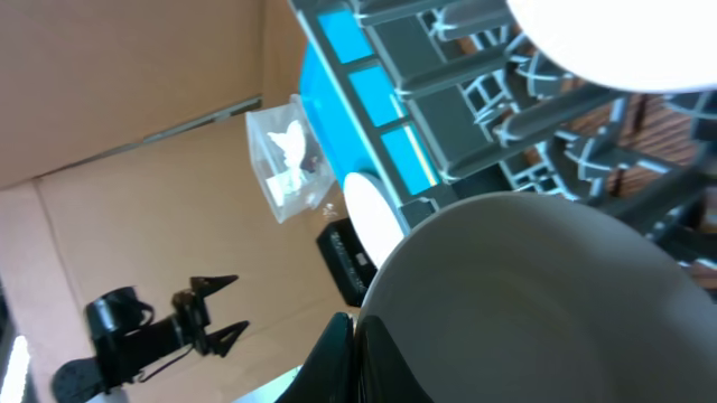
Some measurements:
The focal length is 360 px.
Distance from camera to pixel column 258, row 235: does it exceed 200 cm? Reply YES or NO.
=> NO.
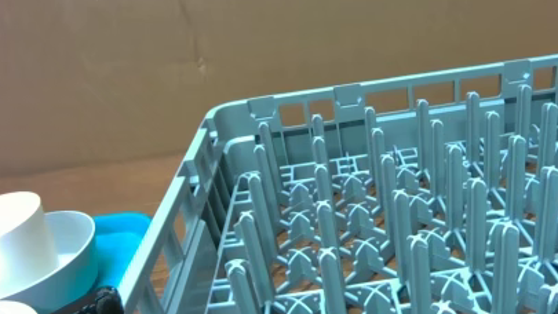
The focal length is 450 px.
Distance from camera to pixel column 324, row 262: does it exceed 10 cm? Reply YES or NO.
=> YES.
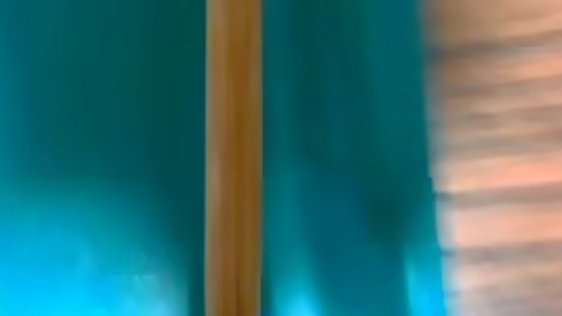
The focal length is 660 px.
Distance from camera to pixel column 550, row 23: does it exceed 5 cm? Reply YES or NO.
=> YES.
